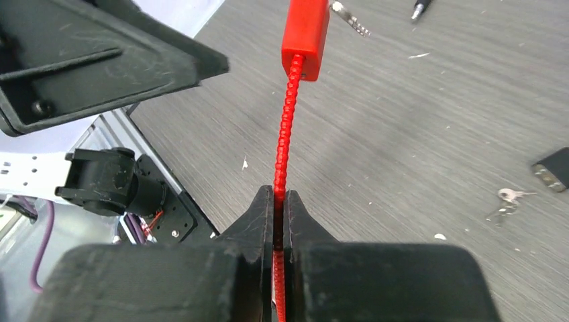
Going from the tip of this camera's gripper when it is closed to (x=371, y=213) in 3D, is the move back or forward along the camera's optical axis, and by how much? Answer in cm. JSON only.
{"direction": "forward", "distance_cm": 20.2}

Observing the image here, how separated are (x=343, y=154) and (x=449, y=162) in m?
0.127

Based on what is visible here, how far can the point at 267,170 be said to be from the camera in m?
0.433

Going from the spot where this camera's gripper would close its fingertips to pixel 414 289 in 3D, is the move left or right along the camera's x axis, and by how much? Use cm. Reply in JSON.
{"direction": "right", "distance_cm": 1.7}

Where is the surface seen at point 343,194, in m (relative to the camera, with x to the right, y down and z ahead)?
(0.073, 0.042, 0.374)

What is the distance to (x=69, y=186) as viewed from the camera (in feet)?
1.205

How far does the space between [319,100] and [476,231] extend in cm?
26.1

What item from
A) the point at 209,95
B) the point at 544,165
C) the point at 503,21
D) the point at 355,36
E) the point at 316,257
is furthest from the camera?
the point at 209,95

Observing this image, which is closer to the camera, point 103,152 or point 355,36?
point 103,152

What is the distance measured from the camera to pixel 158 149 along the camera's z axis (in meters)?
0.546

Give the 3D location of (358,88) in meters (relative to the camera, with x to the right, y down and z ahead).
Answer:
(0.104, -0.105, 0.417)

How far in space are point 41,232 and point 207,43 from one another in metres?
0.527

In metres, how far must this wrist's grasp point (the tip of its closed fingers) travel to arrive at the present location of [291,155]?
0.275

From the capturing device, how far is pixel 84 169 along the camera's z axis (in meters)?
0.377

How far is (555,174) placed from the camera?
0.904 feet

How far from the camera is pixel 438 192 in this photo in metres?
0.329

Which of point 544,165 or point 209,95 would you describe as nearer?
point 544,165

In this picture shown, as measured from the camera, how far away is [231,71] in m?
0.536

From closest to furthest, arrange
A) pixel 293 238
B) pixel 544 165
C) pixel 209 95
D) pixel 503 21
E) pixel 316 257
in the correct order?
pixel 316 257 → pixel 293 238 → pixel 544 165 → pixel 503 21 → pixel 209 95

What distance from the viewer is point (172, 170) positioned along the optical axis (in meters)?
0.514

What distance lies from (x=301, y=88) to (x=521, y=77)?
279 mm

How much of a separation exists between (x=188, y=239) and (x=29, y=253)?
412 millimetres

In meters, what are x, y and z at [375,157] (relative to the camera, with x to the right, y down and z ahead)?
(0.115, -0.006, 0.373)

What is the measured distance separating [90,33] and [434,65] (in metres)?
0.388

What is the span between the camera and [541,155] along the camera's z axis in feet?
0.991

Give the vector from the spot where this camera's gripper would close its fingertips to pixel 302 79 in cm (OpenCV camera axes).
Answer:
(1.1, -5.8, -0.6)

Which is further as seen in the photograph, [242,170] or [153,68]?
[242,170]
